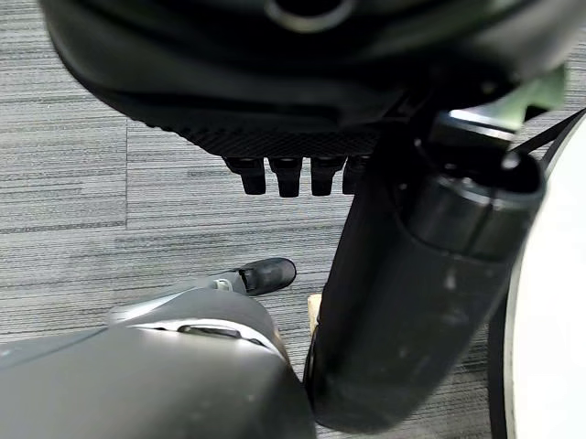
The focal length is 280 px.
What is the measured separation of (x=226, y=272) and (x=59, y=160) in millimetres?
428

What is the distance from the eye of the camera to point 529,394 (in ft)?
0.76

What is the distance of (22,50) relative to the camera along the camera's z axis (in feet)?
2.02

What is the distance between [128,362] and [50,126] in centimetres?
76.5

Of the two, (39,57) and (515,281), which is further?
(39,57)

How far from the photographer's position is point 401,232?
51mm

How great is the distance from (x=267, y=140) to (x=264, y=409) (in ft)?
0.24

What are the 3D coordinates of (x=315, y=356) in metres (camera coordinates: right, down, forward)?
(0.002, 0.037, 0.082)

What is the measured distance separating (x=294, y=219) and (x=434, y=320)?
0.56 metres

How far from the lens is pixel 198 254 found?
584 mm

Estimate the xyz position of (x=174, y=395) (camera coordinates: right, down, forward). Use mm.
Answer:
(-35, 44, 74)

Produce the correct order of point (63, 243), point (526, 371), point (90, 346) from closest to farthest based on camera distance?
point (90, 346), point (526, 371), point (63, 243)

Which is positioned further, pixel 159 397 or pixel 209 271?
pixel 209 271

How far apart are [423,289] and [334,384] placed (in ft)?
0.14

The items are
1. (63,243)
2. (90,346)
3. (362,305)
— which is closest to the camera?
(362,305)

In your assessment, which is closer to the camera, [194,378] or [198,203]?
[194,378]

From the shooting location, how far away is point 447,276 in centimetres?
5.1

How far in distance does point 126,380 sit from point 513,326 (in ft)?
0.94

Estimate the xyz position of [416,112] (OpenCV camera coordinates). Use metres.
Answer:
(0.021, -0.023, 0.053)

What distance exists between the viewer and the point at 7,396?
0.213ft

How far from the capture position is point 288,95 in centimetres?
5.0

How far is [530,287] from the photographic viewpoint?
248 millimetres

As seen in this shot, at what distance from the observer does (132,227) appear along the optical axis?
0.58 meters
